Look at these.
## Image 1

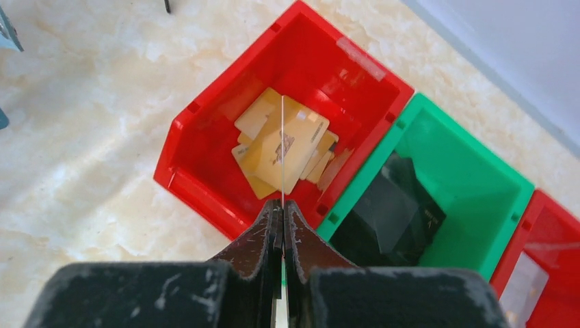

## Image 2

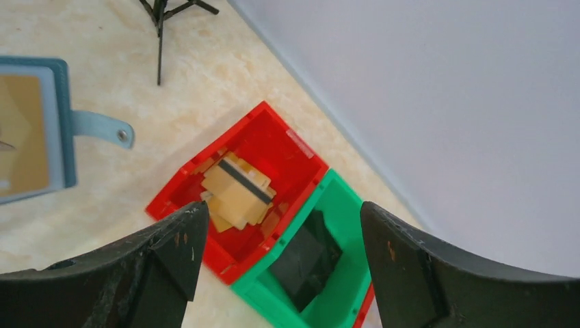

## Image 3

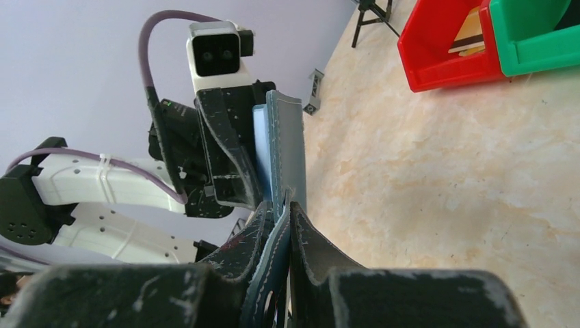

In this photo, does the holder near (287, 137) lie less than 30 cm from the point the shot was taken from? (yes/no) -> Yes.
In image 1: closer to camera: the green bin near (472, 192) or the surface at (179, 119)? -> The surface at (179, 119).
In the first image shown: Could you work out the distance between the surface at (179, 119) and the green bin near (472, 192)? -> 25.6 cm.
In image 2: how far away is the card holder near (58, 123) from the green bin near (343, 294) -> 32.7 cm.
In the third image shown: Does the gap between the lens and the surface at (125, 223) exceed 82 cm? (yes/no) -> No.
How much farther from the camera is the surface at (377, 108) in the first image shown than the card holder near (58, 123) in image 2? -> 5.0 cm.
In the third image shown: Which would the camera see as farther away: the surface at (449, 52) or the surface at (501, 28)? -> The surface at (449, 52).
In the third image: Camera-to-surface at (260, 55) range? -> 78.3 cm.
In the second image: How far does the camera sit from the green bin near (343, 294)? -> 35.2 cm.
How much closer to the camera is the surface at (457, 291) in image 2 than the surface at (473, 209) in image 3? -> 21.3 cm.
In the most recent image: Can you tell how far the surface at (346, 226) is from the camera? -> 43.2 cm.
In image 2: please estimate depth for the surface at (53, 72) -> 19.6 cm.
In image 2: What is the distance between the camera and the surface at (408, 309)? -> 9.1 cm.
